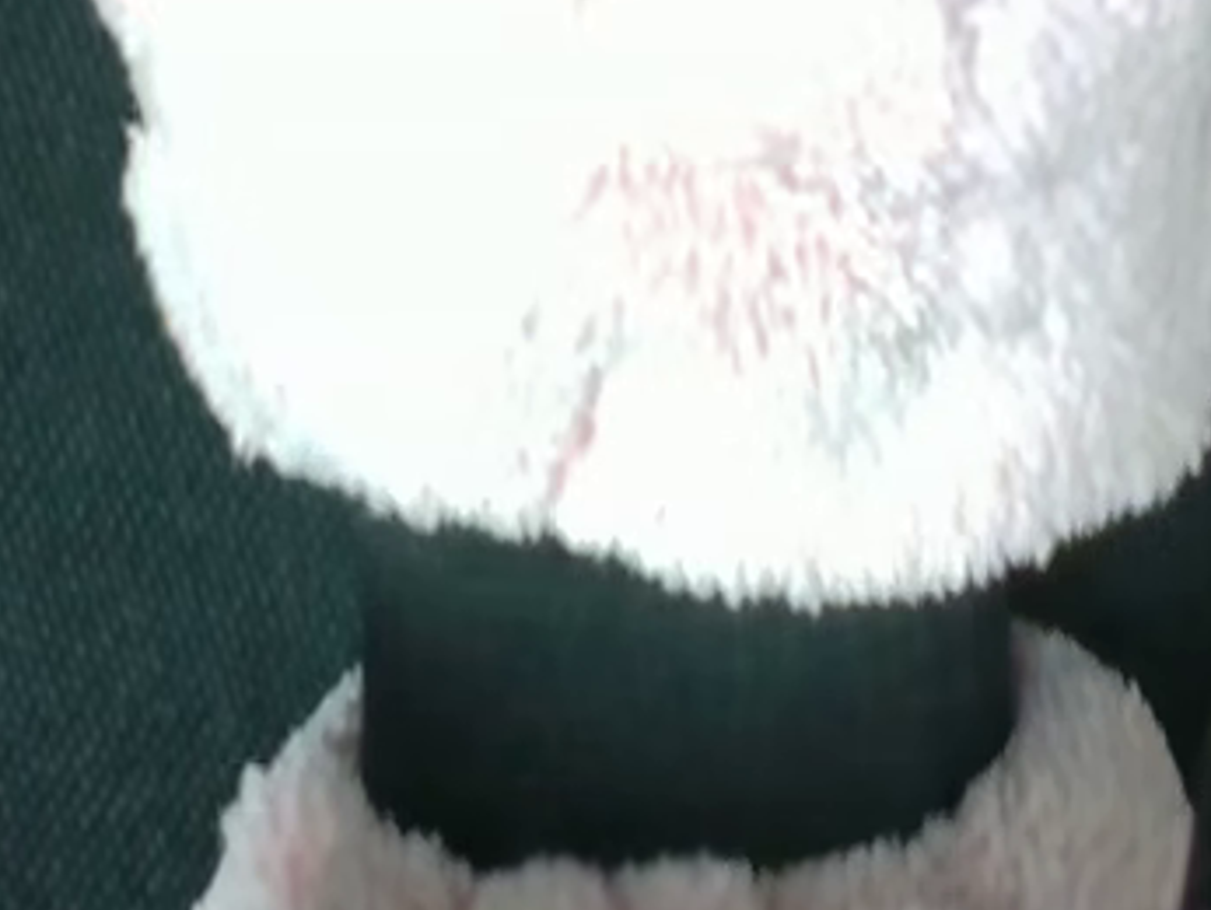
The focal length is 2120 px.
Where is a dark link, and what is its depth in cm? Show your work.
Pixel: (684, 712)
Opposite edges: (365, 686), (991, 755)
Size in the image = √((991 − 365)² + (755 − 686)²) = 630 px
Actual size ≈ 4.8 cm
Depth = focal length × actual size / size in the image = 2120 × 4.8 / 630 = 16.2 cm
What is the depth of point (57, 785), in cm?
21.5
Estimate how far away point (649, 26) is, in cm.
13.4
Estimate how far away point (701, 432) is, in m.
0.140
